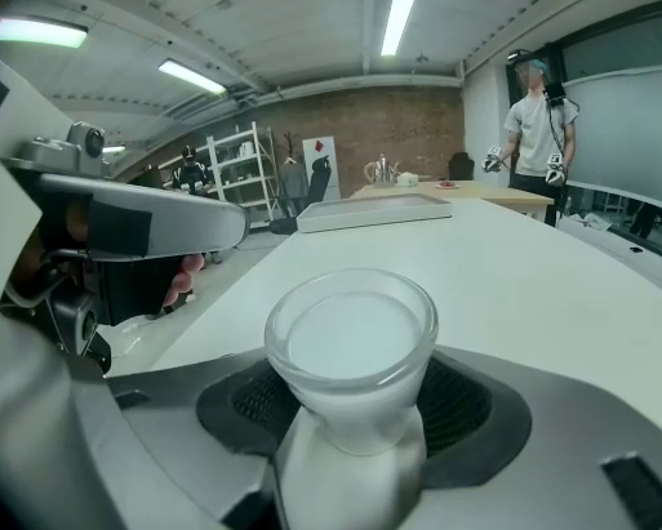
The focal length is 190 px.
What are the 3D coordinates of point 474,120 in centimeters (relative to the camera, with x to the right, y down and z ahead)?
(249.7, -260.2, 236.3)

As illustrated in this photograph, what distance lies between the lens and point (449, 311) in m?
0.16

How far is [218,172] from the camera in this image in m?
3.26

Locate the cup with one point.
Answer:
(351, 357)

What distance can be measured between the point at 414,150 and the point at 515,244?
3.86 m

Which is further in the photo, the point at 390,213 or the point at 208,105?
the point at 208,105

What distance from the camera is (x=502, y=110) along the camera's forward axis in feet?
5.54

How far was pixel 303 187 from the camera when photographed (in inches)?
128.99

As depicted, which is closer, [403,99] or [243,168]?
[403,99]

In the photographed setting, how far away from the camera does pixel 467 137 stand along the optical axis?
2.73m

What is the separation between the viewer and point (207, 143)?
11.795 feet

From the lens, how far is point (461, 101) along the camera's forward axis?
2.50 m

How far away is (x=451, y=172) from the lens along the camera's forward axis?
305.8 cm

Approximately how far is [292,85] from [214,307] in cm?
456.0

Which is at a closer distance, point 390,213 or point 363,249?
point 363,249

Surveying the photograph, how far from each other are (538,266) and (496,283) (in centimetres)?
9.1

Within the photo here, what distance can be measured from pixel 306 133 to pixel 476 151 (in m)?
3.25

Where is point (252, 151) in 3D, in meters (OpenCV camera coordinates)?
(-1.467, -1.995, 3.110)
